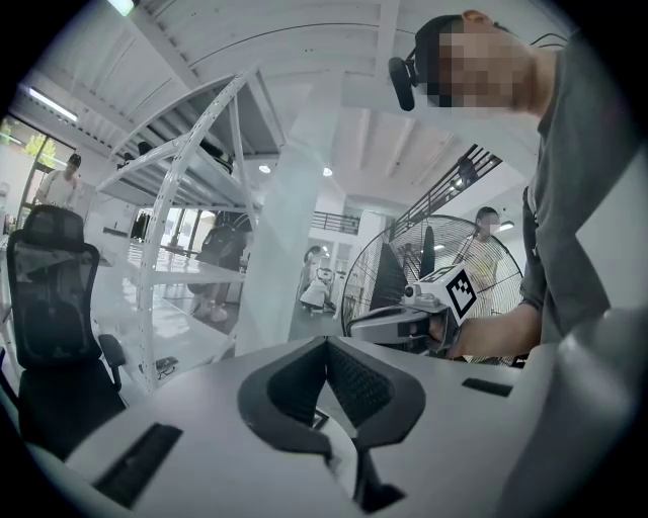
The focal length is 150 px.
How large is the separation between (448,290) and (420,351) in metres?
0.093

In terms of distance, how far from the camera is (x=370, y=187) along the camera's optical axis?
193.82 inches

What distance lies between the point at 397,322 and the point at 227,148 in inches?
54.23

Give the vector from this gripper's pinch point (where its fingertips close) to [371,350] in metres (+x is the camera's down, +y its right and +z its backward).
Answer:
(0.001, 0.020, 0.029)

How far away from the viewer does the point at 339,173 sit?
501.6 cm

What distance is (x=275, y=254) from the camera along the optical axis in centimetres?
69.5

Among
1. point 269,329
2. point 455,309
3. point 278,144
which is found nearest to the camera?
point 455,309

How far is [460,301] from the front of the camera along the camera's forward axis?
161 mm

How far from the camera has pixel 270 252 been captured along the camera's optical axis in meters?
0.696

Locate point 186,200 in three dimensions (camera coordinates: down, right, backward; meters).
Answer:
(-0.433, -1.024, -0.872)

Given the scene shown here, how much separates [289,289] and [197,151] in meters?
0.690

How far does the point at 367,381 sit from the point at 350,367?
1.4 cm

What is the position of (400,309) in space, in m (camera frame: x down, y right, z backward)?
(0.079, 0.119, -0.217)

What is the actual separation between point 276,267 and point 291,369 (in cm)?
65.6

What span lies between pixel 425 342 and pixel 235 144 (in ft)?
2.672

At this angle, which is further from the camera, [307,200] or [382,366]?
[307,200]

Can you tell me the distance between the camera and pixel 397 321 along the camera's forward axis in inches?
6.73

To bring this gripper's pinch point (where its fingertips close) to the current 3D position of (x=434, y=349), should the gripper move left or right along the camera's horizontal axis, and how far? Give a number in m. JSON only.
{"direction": "right", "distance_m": 0.145}

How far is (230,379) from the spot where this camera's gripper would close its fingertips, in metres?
0.078

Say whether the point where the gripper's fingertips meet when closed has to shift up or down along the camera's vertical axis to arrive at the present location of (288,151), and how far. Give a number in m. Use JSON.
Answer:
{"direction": "up", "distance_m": 0.658}

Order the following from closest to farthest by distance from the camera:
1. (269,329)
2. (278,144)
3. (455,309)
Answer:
(455,309) < (269,329) < (278,144)

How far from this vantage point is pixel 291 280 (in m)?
0.762

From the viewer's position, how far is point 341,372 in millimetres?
82

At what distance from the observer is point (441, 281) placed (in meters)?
0.172

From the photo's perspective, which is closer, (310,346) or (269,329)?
(310,346)

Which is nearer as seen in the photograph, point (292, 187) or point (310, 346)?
point (310, 346)

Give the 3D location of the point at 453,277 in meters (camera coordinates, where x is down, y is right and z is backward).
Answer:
(0.026, 0.175, -0.170)
